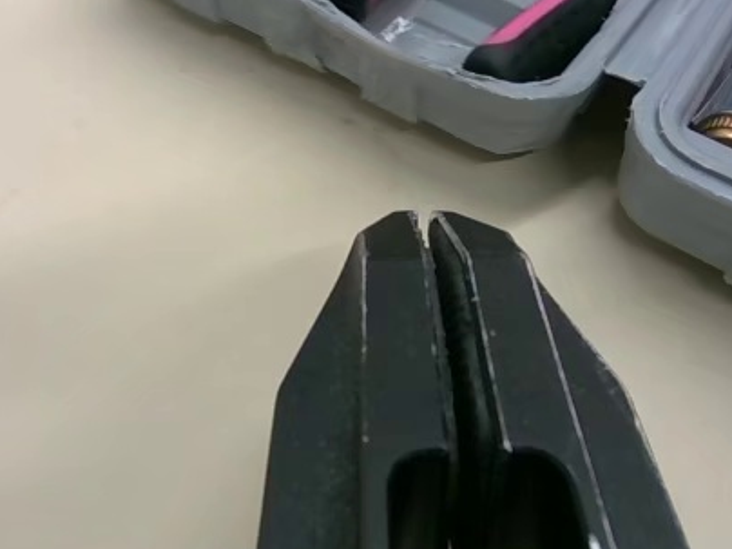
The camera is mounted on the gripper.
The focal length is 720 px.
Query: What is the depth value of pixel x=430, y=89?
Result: Its depth is about 13.4 centimeters.
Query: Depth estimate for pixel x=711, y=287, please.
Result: Approximately 13.3 centimeters.
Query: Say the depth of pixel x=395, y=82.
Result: Pixel x=395, y=82 sits about 13.8 centimeters away.
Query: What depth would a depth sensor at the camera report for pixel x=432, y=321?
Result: Maybe 6.7 centimeters.
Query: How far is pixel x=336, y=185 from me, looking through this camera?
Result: That's 14.2 centimeters.
